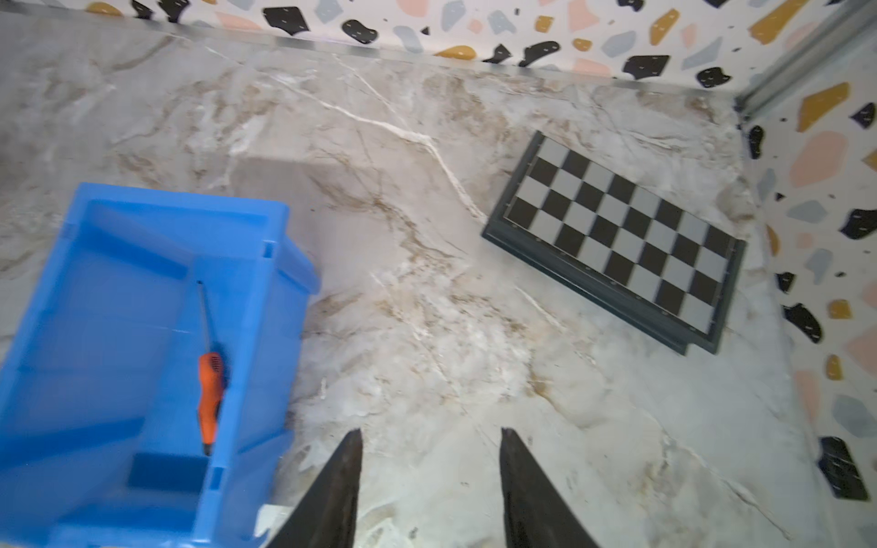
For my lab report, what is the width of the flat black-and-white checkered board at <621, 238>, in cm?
12.6 centimeters
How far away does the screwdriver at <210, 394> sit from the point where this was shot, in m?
0.275 meters
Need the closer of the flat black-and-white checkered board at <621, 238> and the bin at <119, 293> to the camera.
the bin
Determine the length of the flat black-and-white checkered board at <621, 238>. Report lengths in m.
0.244 meters
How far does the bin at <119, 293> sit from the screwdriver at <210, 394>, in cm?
10.6 centimeters
